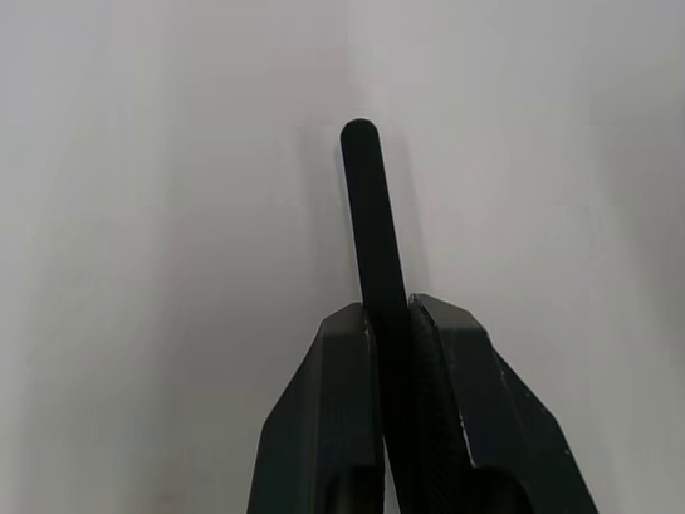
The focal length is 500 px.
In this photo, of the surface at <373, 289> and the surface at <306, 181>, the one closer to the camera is the surface at <373, 289>.
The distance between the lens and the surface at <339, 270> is 111 millimeters.
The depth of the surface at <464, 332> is 73 millimeters.
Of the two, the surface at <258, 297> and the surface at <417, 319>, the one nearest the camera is the surface at <417, 319>.
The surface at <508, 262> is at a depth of 115 millimeters.
